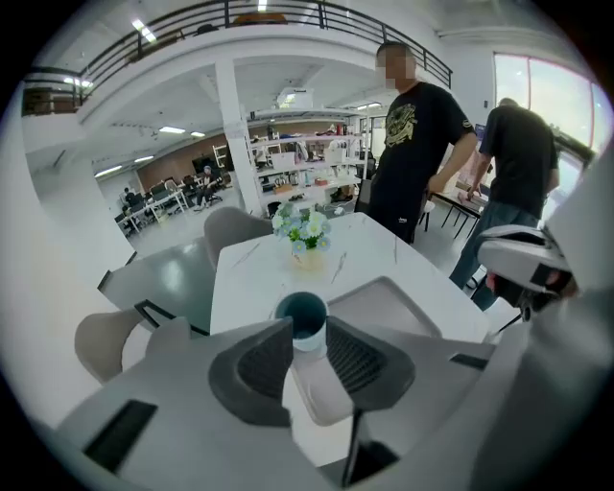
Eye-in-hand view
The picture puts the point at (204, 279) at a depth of 1.7 metres.
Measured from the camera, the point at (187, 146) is 3.8 metres away.
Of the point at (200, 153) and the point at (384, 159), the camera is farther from the point at (200, 153).
